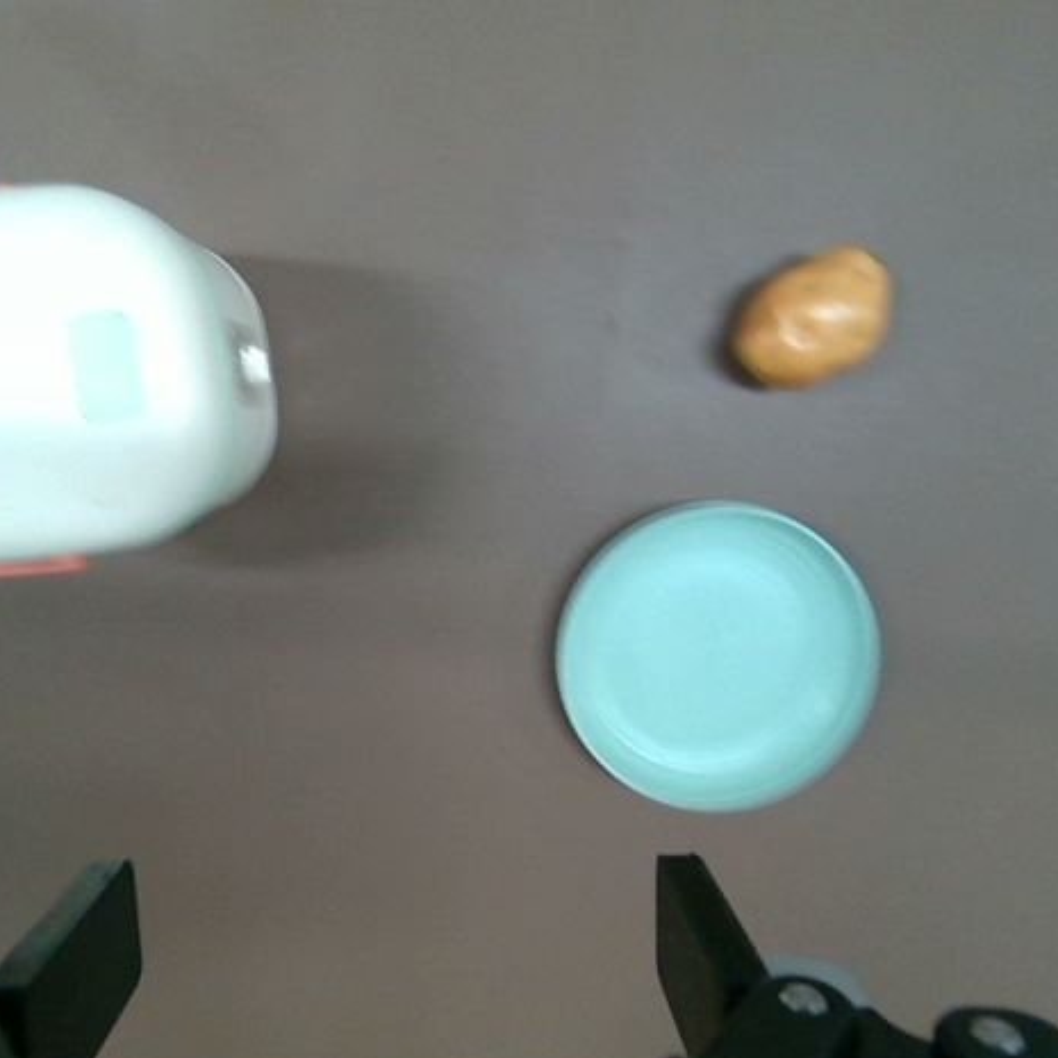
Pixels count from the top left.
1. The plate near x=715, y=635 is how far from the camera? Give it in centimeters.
56.0 cm
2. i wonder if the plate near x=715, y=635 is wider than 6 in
yes
